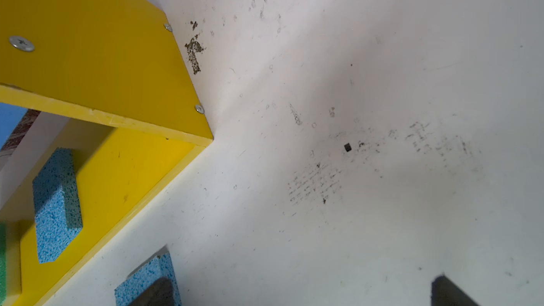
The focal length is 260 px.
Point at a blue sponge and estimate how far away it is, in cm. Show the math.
Location: (55, 184)
Edge pixels: (53, 152), (60, 253)
Size in pixels = sqrt((60 - 53)^2 + (253 - 152)^2) = 101 px
Physical size ≈ 12.9 cm
Depth = focal length * physical size / size in pixels = 260 * 12.9 / 101 = 33.2 cm
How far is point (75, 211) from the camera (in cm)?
32.8
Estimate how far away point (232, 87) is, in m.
0.261
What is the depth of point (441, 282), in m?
0.089
